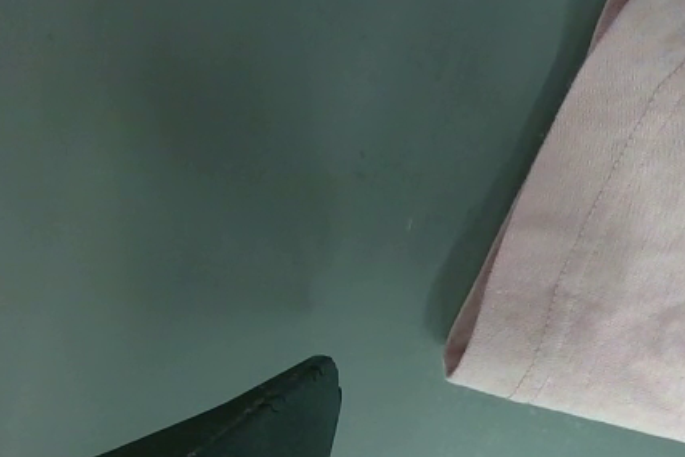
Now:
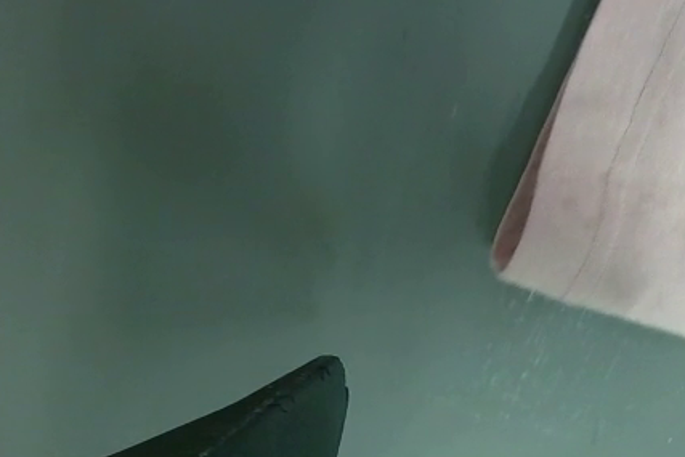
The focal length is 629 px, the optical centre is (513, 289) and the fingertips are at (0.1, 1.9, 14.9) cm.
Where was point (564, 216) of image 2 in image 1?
[510, 328]
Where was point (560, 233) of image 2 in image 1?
[505, 343]
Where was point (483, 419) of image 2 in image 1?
out of view
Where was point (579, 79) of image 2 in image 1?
[529, 200]
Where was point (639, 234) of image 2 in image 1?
[584, 341]
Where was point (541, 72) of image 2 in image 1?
[483, 205]
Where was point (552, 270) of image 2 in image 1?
[497, 376]
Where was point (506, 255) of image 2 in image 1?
[453, 364]
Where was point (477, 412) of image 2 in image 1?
out of view
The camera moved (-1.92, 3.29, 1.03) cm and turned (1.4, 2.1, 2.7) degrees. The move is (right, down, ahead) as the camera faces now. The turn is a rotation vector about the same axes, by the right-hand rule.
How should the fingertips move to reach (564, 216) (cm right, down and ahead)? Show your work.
Match in image 1: (510, 328)
Lens distortion: small
Without the rotation = (510, 328) rotated by (-1.4, -2.1, -2.7) degrees = (489, 344)
Shift in y = 344 - 216 = 128 px
Pixels from centre = 344 - 289 = 55 px
Depth = (focal length * move down - pixels from centre * move ahead) / shift = (629 * 3.29 - 55 * 1.03) / 128 = (2069.41 - 56.65) / 128 = 2012.76 / 128 = 15.7 cm
Right of the camera = (x - centre x) * depth / focal length = (564 - 513) * 15.7 / 629 = 1.3 cm
Down from the camera = (y - centre y) * depth / focal length = (216 - 289) * 15.7 / 629 = -1.8 cm
Offset = (right, down, depth) - fingertips = (1.3, -1.8, 15.7) - (0.1, 1.9, 14.9) = (1.2, -3.7, 0.8) cm
Would closing now pinch that exact spot? no
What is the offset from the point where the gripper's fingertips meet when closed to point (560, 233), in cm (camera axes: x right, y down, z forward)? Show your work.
Match in image 1: (505, 343)
Lens distortion: small
Without the rotation = (505, 343) rotated by (-1.4, -2.1, -2.7) degrees = (485, 359)
Shift in y = 359 - 233 = 126 px
Pixels from centre = 359 - 289 = 70 px
Depth = (focal length * move down - pixels from centre * move ahead) / shift = (629 * 3.29 - 70 * 1.03) / 126 = (2069.41 - 72.1) / 126 = 1997.31 / 126 = 15.9 cm
Right of the camera = (x - centre x) * depth / focal length = (560 - 513) * 15.9 / 629 = 1.2 cm
Down from the camera = (y - centre y) * depth / focal length = (233 - 289) * 15.9 / 629 = -1.4 cm
Offset = (right, down, depth) - fingertips = (1.2, -1.4, 15.9) - (0.1, 1.9, 14.9) = (1.1, -3.3, 1.0) cm
Would closing now pinch that exact spot? no
